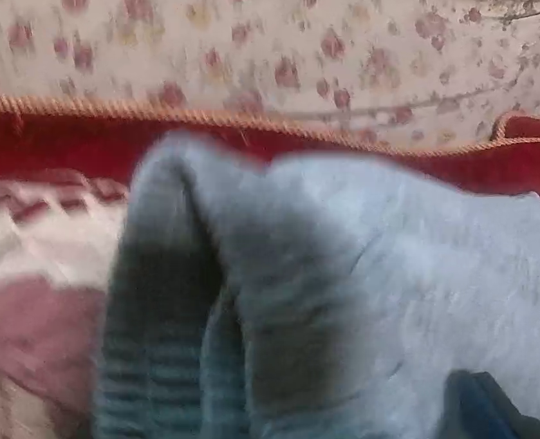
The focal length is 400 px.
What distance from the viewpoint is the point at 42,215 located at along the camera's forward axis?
245 mm

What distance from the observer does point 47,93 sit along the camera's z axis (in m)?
0.31

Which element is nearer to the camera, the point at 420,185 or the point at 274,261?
the point at 274,261

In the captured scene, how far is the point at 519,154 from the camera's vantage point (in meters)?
0.45

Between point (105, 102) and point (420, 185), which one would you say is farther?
point (105, 102)

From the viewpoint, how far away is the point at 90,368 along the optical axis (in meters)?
0.17

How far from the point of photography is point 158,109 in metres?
0.35

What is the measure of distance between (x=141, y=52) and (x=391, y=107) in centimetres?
27.5

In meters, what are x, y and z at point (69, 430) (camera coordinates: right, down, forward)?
(-0.094, 0.091, 0.144)

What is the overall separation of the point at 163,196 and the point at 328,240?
42mm

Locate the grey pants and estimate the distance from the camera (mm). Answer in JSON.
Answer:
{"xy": [378, 322], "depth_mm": 91}

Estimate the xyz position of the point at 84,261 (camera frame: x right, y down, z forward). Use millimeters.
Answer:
(-115, 23, 225)

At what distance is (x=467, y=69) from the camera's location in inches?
17.83

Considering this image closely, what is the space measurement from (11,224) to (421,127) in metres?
0.44

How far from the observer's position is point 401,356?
0.09 metres

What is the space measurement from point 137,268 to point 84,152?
10.73 inches

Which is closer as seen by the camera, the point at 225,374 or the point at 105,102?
the point at 225,374

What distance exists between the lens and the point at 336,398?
80 millimetres
